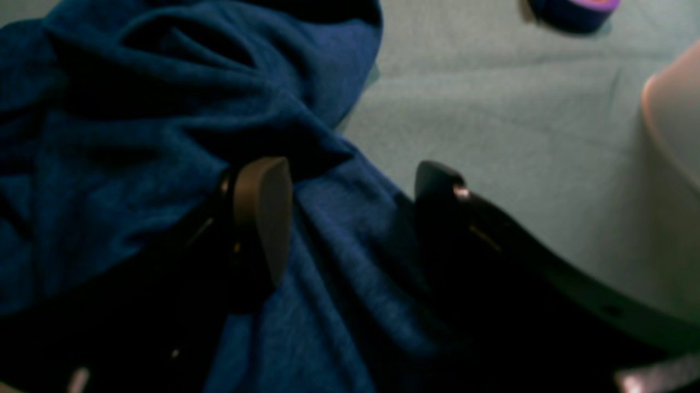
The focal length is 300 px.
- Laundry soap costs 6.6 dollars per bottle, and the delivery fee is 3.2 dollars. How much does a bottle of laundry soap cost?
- A bottle of laundry soap costs 6.6 dollars.
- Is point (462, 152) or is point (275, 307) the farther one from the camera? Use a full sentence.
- As for point (462, 152) and point (275, 307), the farther away is point (462, 152).
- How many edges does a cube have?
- Twelve edges
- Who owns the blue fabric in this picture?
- I can't tell from the photo who owns the blue fabric.
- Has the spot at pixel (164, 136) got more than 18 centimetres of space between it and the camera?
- no
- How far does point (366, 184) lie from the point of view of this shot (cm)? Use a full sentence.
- Seen from the camera, point (366, 184) lies at a depth of 10.4 centimetres.
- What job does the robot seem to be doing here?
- Handling or picking up fabric
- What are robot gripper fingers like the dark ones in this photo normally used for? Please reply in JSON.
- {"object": "gripper fingers", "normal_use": "grasping and holding objects"}
